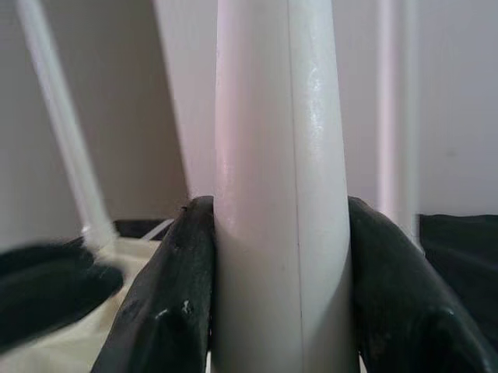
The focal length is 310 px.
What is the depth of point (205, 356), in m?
0.06
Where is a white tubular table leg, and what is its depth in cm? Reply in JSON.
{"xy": [282, 316], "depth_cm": 6.3}
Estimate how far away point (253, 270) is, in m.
0.06
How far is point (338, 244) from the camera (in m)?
0.07
